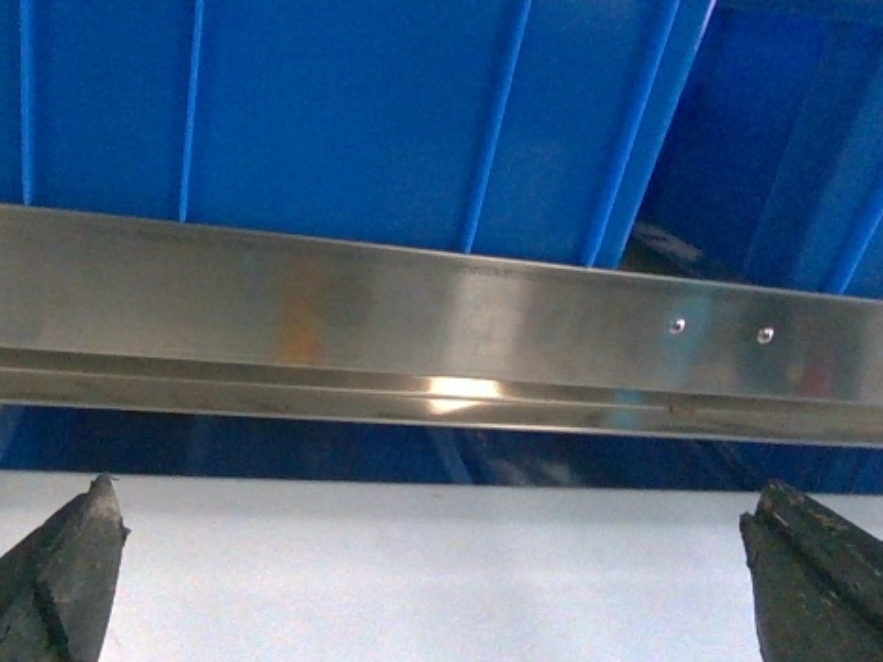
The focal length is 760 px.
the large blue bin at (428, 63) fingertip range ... 26.6 cm
